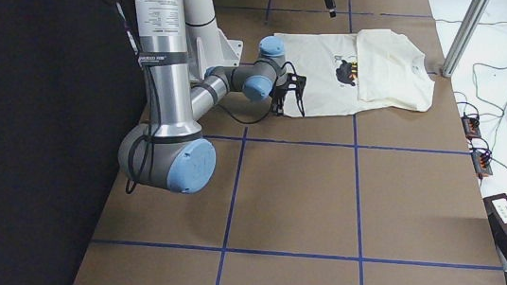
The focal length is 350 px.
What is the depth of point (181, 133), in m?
0.681
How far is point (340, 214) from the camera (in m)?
1.086
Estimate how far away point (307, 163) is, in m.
1.195
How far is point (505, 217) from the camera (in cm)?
111.8
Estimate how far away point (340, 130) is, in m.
1.275
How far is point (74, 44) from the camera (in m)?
0.962
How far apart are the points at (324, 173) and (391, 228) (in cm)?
27.2
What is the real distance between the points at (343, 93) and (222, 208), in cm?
65.0
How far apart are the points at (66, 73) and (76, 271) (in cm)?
56.0
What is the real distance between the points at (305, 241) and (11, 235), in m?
0.722
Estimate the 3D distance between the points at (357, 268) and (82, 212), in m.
0.844
